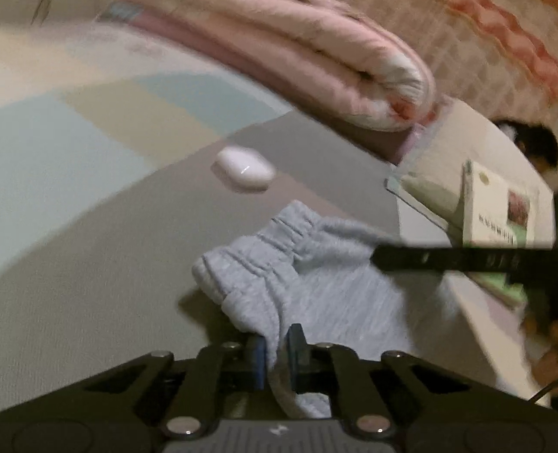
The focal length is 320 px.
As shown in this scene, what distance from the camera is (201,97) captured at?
1.412 ft

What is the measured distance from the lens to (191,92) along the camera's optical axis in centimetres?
43.1

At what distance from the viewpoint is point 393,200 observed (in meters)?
0.489

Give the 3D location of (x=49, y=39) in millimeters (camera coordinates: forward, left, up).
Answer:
(403, 416, 357)

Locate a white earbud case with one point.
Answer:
(244, 171)

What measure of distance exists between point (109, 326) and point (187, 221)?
9.9 centimetres

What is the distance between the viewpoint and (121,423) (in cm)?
5.5

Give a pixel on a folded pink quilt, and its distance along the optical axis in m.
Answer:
[304, 57], 0.617 m

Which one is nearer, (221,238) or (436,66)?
(221,238)

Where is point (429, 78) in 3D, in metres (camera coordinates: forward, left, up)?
(0.569, -0.310, 0.314)

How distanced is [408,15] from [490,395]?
2276 millimetres

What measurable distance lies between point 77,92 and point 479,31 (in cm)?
230.2

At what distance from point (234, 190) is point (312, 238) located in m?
0.096

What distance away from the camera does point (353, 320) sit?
0.193m

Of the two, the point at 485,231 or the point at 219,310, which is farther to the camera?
the point at 485,231

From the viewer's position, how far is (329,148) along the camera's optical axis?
0.531 m

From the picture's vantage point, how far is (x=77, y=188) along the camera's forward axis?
0.612 ft

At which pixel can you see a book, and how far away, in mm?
[498,208], 481 mm

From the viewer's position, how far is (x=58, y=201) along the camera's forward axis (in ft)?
0.556

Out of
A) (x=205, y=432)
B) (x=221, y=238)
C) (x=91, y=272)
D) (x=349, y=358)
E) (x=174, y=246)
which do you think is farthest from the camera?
(x=221, y=238)
